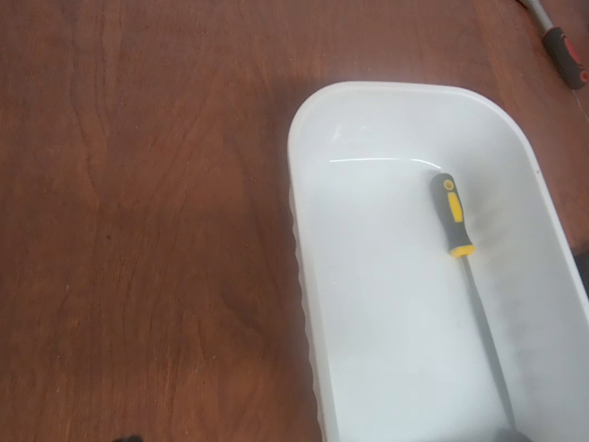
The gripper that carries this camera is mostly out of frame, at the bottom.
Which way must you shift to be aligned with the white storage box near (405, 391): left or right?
Right.
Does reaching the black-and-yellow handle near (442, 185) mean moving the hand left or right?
Right.
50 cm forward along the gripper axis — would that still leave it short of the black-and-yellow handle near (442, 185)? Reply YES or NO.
NO.
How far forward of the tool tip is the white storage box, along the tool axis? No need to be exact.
About 11 cm.
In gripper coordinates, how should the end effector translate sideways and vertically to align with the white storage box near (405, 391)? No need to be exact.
Right by 5 cm, down by 11 cm.
